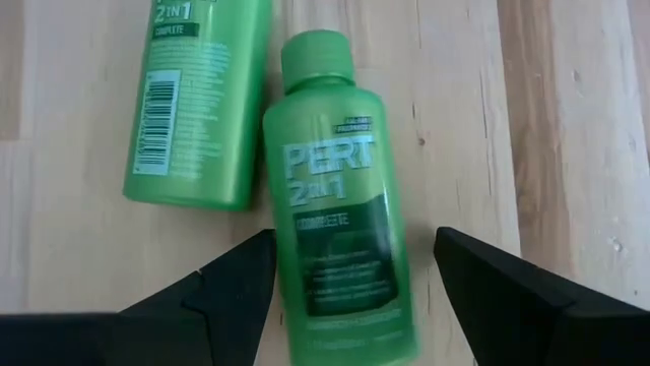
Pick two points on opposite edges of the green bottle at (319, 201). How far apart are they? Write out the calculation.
Real size ≈ 3.4 cm
Edges: (275, 206), (397, 193)
Size in the image = √((397 - 275)² + (206 - 193)²) = 123 px
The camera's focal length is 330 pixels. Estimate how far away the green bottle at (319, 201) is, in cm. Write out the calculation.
Distance = focal length · real size / size in the image = 330 · 3.4 / 123 = 9.1 cm
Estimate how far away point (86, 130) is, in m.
0.122
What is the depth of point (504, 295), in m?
0.072
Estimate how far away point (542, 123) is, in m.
0.111
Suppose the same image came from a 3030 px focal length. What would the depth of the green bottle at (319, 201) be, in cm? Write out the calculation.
Distance = focal length · real size / size in the image = 3030 · 3.4 / 123 = 83.8 cm
